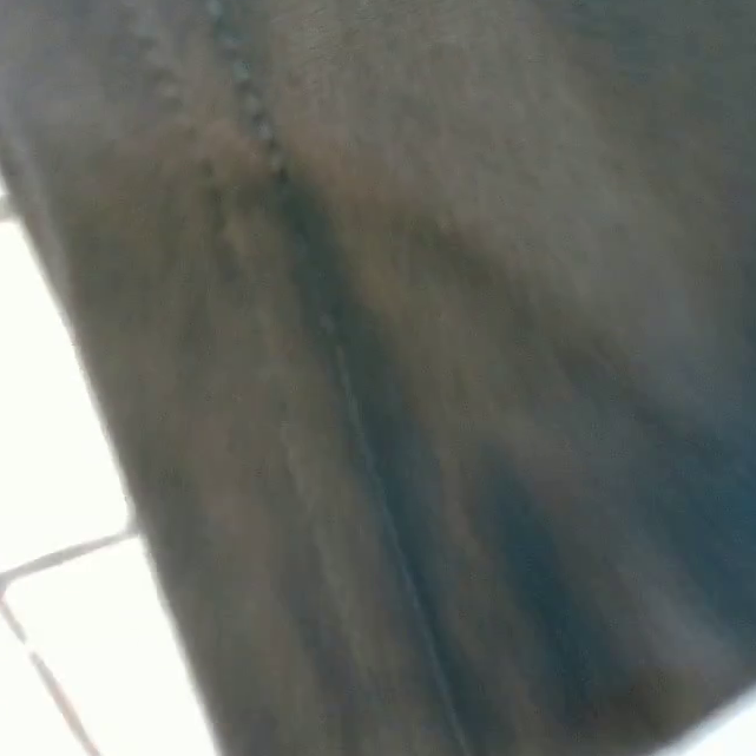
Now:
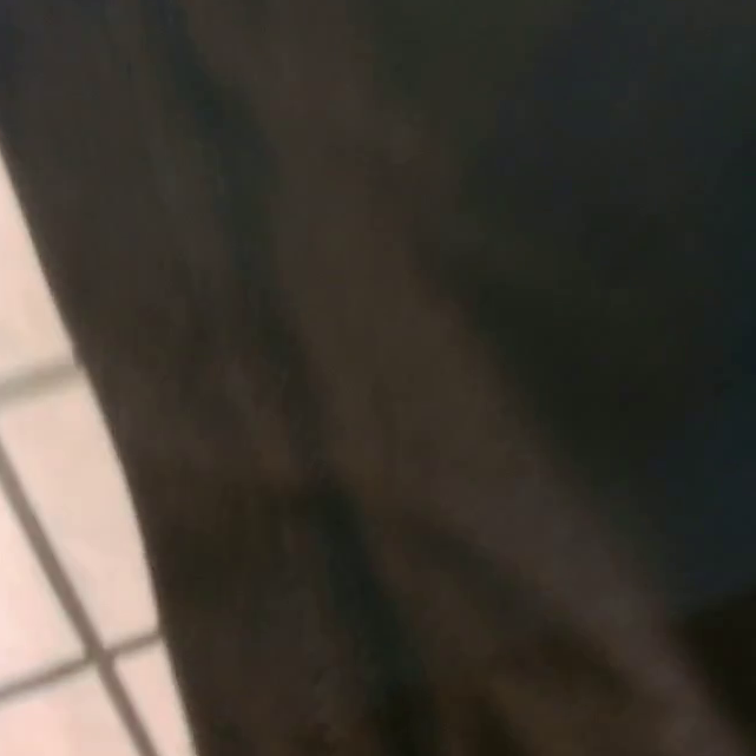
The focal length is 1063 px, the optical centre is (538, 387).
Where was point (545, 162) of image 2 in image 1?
out of view
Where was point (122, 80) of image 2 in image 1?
out of view
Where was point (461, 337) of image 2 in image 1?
out of view
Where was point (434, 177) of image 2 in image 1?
out of view
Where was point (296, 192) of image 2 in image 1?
out of view
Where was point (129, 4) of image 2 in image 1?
out of view
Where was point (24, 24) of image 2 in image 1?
out of view
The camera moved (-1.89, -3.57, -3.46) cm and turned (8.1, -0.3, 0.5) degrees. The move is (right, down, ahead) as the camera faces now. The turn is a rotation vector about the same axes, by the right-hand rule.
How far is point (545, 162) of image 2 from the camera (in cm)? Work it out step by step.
In image 1: out of view, so can't triangulate
Depth by eye ≈ 14.0 cm
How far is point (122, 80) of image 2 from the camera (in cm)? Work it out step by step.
In image 1: out of view, so can't triangulate
Depth by eye ≈ 12.9 cm
